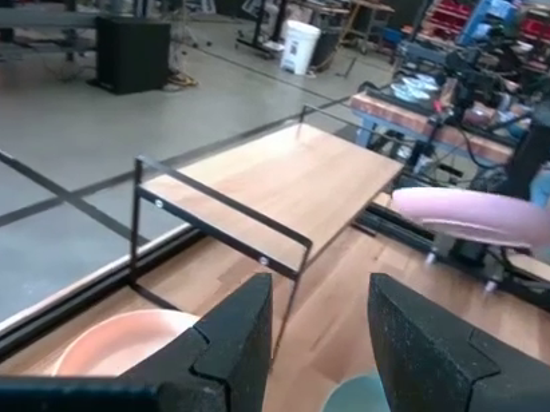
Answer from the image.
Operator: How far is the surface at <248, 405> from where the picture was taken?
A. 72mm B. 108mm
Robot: A
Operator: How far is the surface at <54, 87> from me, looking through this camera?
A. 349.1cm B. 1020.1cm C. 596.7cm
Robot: A
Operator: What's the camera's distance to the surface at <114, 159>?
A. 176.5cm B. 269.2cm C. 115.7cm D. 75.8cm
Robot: B
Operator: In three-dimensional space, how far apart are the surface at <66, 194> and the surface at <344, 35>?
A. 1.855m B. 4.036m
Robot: B
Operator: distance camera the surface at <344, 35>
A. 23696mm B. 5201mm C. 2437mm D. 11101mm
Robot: B
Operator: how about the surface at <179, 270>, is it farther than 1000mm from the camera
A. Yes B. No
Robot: B
